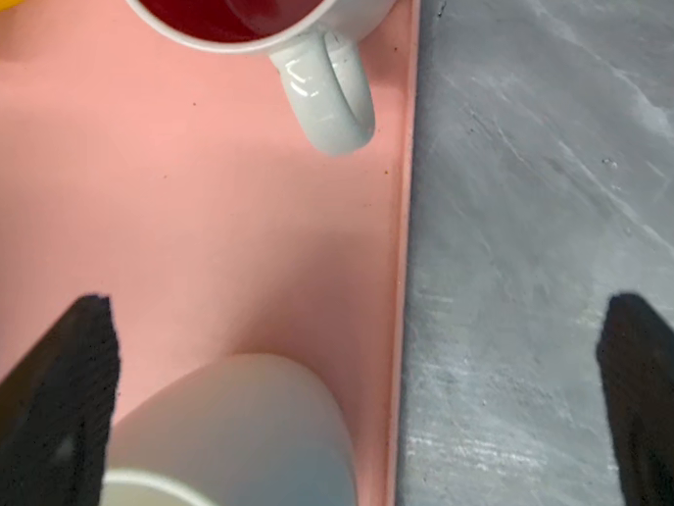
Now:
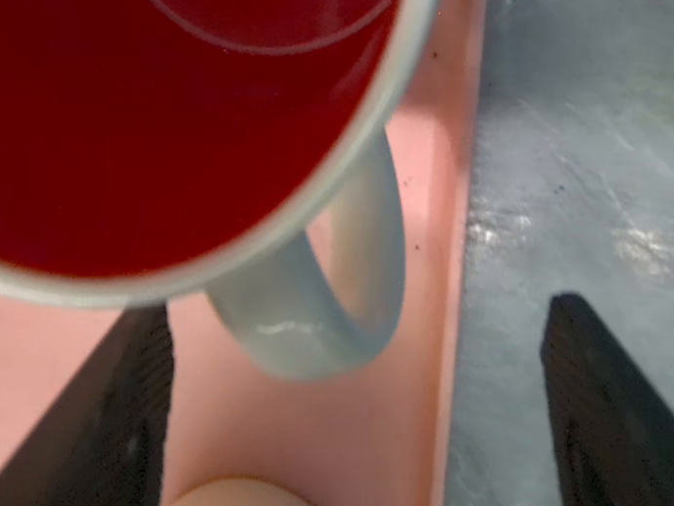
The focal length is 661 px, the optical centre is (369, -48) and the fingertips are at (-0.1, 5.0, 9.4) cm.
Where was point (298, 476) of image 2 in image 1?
[301, 348]
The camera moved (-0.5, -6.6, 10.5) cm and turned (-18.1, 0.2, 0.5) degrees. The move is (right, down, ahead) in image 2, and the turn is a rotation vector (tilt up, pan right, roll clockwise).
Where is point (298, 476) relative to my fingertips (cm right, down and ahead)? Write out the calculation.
Same point in image 1: (301, 348)
Lens distortion: small
Without the rotation = (301, 348) rotated by (18.1, -0.2, -0.5) degrees = (309, 103)
Shift in y = 103 - 476 = -373 px
Pixels from centre = 103 - (-48) = 151 px
Depth = (focal length * move down - pixels from centre * move ahead) / shift = (661 * (-6.6) - 151 * 10.5) / (-373) = (-4362.6 - 1585.5) / (-373) = -5948.1 / (-373) = 15.9 cm
Right of the camera: about -1.7 cm
Down from the camera: about 11.8 cm
From the fingertips = (right, down, depth) - fingertips = (-1.7, 11.8, 15.9) - (-0.1, 5.0, 9.4) = (-1.6, 6.8, 6.5) cm
Is that point where the fingertips would close? no
